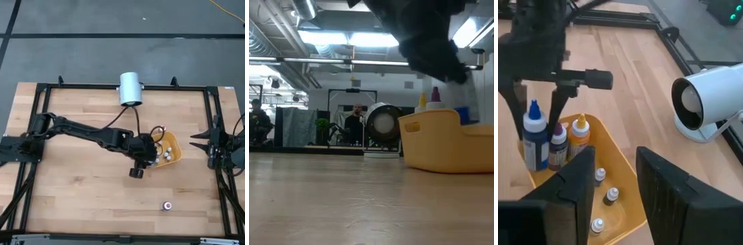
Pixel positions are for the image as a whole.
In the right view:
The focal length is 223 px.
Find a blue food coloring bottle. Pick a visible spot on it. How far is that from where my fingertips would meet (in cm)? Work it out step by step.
Where the fingertips would meet: pixel (618, 159), depth ≈ 10.9 cm
Blue food coloring bottle: pixel (535, 139), depth ≈ 28.0 cm
Ahead = object depth − fingertip depth = 28.0 − 10.9 = 17.1 cm
Right of the fingertips ≈ -8.8 cm
Down from the fingertips ≈ 0.4 cm
Total distance = √(ahead² + right² + down²) = √(17.1² + (-8.8)² + 0.4²) = 19.2 cm
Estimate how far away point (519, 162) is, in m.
0.398
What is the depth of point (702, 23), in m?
2.904
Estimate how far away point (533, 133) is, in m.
0.275
